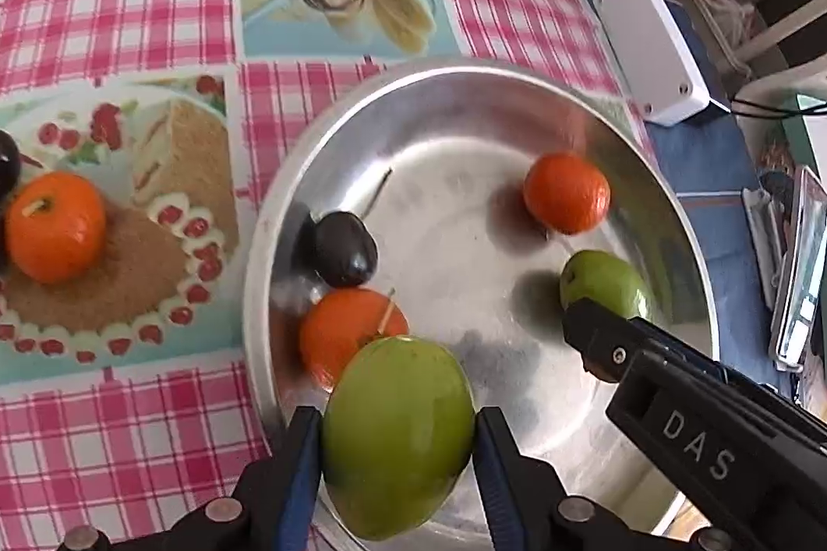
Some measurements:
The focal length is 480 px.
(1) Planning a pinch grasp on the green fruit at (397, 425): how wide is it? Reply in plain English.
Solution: Best guess: 1.4 inches.
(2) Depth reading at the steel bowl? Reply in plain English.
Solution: Depth: 8.1 inches.
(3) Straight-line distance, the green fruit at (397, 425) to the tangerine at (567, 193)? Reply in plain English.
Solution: About 5.5 inches.
